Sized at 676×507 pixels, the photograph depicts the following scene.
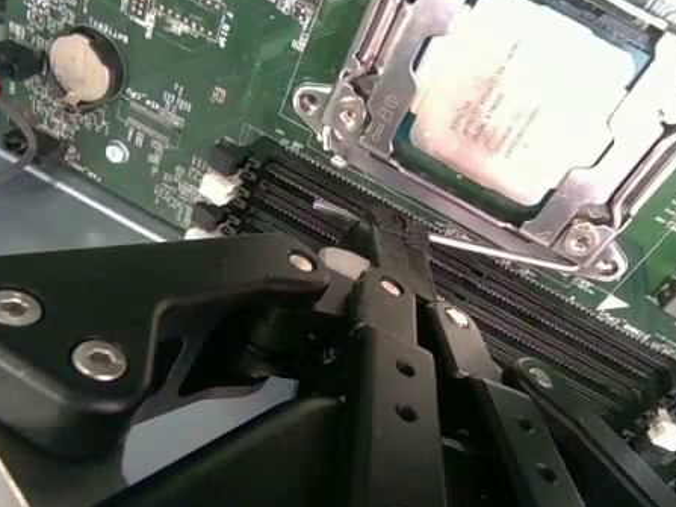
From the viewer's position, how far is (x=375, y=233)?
5.68 inches

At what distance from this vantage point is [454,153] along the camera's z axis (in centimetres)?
15.4

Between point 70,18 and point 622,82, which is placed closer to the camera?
point 622,82

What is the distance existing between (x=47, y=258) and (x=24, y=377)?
0.021m

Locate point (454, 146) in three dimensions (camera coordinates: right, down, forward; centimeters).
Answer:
(3.0, -2.7, 15.3)

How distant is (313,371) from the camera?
110 mm

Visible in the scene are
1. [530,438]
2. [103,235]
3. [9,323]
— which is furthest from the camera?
[103,235]

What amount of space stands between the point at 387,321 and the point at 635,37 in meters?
0.084

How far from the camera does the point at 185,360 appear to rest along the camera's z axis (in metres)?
0.096

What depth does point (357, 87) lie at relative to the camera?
0.156 m

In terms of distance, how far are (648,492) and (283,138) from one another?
127 mm

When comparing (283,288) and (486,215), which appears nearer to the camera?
(283,288)

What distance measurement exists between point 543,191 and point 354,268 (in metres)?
0.057

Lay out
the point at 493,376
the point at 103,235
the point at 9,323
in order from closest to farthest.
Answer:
1. the point at 9,323
2. the point at 493,376
3. the point at 103,235

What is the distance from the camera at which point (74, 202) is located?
19.8 cm

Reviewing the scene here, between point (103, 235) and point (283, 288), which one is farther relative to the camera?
point (103, 235)

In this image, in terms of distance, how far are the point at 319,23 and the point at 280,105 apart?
0.083 feet

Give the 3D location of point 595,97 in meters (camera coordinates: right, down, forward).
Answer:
(0.059, -0.036, 0.138)

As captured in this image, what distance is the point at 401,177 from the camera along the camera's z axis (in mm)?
168

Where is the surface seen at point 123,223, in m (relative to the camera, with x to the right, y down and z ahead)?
(-0.071, -0.010, 0.199)

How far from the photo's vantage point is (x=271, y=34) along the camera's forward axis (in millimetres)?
161

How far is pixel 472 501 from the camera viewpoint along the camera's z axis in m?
0.080

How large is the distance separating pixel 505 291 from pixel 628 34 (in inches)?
2.99
